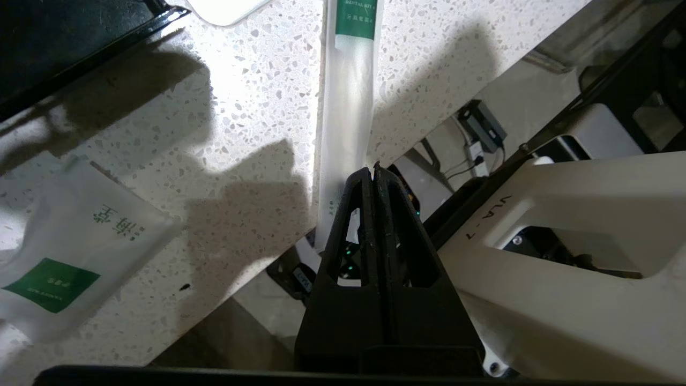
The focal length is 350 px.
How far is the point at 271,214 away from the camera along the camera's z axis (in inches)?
8.92

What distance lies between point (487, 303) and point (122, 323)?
9.17 inches

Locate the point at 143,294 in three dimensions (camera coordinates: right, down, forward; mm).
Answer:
(-119, 58, 208)

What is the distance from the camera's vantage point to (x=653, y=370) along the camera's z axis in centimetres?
13.7

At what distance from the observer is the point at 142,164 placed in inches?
7.49

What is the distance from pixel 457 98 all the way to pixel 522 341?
17.7 centimetres

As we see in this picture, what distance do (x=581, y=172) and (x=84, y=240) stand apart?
0.341 m

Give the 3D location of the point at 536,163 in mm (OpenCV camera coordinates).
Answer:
(199, -35, 358)

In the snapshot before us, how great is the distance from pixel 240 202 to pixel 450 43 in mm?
183

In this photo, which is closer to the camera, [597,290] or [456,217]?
[597,290]

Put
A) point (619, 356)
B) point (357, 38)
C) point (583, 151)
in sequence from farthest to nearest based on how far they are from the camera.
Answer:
point (583, 151) > point (357, 38) > point (619, 356)

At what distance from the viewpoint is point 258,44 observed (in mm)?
198

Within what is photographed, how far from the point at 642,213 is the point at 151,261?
0.307 meters

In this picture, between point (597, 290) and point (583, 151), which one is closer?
point (597, 290)

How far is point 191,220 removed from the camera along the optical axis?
208 mm

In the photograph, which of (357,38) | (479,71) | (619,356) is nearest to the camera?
(619,356)

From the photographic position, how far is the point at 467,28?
25.1 centimetres

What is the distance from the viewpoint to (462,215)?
37.9 centimetres

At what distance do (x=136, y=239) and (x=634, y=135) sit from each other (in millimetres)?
527

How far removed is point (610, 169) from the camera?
0.257 meters

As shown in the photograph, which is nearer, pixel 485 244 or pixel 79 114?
pixel 79 114

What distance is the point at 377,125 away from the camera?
24.2 cm

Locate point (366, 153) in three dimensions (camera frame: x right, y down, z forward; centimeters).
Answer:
(1.6, -3.0, 23.6)
